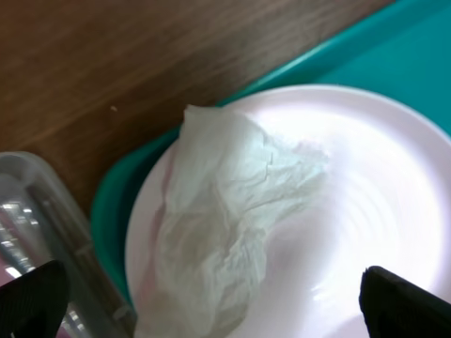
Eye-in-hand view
**Question:** Which way must you shift to be aligned with the teal tray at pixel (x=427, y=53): left or right? Answer in JSON.
**Answer:** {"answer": "right"}

**Question:** what's the side-to-side gap from the fingers to the pink plate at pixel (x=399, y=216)
Give it in mm. Answer in JSON. Count right as positive.
**Answer:** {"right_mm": 103}

**Question:** I need the approach-axis distance from the fingertips to the pink plate. Give it in mm. Answer in JSON.
**Answer:** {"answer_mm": 69}

**Question:** Quick check: fingertips to the teal tray, along the approach axis, how far in mm? Answer in JSON.
**Answer:** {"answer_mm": 97}

